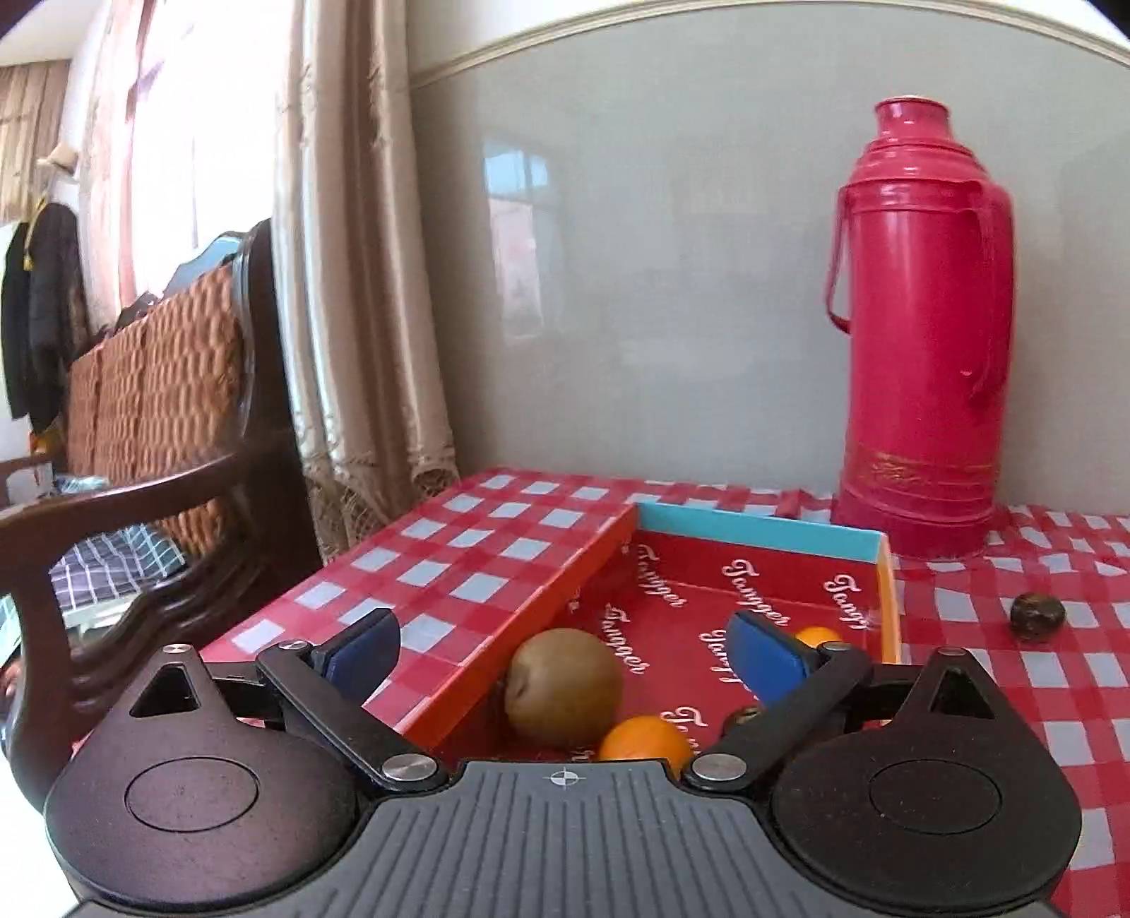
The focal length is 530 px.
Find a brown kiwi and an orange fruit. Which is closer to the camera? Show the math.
Brown kiwi: pixel (563, 680), depth: about 21.0 cm
Orange fruit: pixel (641, 737), depth: about 18.8 cm
Compare the depths: 18.8 < 21.0
Closer to the camera: orange fruit
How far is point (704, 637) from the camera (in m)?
0.29
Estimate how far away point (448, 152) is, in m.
0.56
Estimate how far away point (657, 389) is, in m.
0.56
